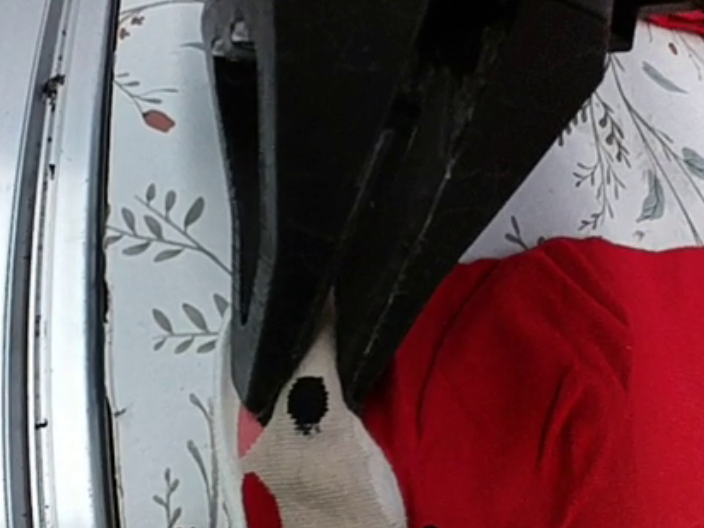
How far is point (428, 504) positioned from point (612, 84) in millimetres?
172

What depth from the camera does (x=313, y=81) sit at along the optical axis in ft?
0.218

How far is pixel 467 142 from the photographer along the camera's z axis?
7.7 centimetres

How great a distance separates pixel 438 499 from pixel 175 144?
102 mm

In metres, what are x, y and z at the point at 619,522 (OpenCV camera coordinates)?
(0.062, 0.059, 0.116)

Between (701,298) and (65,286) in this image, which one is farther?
(701,298)

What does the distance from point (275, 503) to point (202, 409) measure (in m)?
0.032

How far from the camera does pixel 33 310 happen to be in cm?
11.1

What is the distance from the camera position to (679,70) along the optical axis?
0.746 ft

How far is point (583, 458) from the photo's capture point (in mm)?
113

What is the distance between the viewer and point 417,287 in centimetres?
8.9

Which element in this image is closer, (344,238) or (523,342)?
(344,238)

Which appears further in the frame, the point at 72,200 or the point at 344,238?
the point at 72,200

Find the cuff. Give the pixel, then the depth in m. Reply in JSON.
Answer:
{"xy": [335, 516], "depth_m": 0.086}

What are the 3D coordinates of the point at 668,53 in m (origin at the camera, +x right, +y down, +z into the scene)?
(0.148, -0.095, 0.230)

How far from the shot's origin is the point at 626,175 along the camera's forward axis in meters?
0.182

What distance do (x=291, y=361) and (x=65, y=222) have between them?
0.067 m

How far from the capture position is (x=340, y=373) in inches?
3.78
